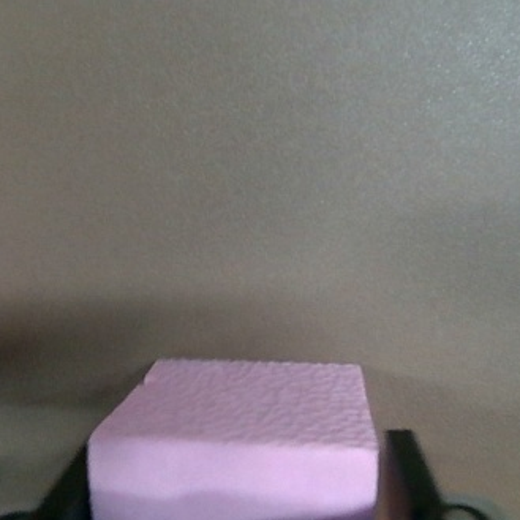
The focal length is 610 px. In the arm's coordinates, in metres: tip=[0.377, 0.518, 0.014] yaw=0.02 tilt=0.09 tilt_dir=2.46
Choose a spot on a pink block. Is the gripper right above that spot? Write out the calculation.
Pink block: at (236, 467)
Going straight down, the gripper lands at: (254, 451)
Offset right in the image: about 0.001 m
Offset up in the image: about 0.014 m, ignoring height (the point only appears below the landing spot because of the viewpoint)
Image right, in the arm's axes = (cos(yaw), sin(yaw)) = (cos(0.02), sin(0.02)) = (1.000, 0.020)
Image up, in the arm's axes = (-sin(yaw), cos(yaw)) = (-0.020, 1.000)
Move = offset right * image right + offset up * image up = 0.001 * (1.000, 0.020) + 0.014 * (-0.020, 1.000) = (0.001, 0.014) m
Target = tip + move = (0.377, 0.518) + (0.001, 0.014) = (0.378, 0.532) m
Length of the move = sqrt(0.001^2 + 0.014^2) = 0.014 m
Lined up (within 0.02 m)? 0.014 < 0.02, so yes
